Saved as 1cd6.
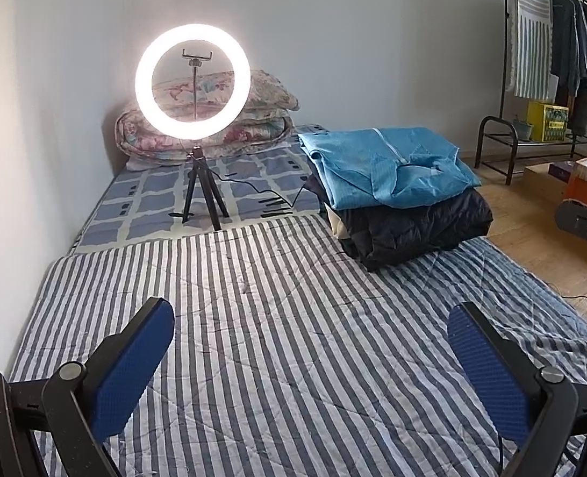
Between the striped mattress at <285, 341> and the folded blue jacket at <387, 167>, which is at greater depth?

folded blue jacket

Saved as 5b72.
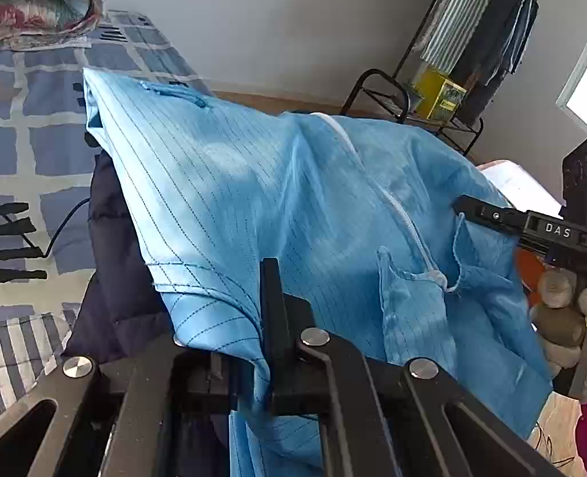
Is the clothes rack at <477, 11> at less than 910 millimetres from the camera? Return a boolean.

False

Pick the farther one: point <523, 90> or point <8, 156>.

point <523, 90>

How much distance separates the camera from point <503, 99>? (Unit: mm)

2482

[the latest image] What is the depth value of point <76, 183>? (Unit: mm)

391

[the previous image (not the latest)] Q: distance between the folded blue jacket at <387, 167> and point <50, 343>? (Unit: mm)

692

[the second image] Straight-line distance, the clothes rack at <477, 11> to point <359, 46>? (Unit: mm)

743

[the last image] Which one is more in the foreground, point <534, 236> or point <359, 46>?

point <534, 236>

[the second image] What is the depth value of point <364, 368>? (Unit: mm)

73

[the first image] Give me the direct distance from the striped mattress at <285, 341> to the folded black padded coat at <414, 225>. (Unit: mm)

277

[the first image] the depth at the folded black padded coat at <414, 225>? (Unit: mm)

523

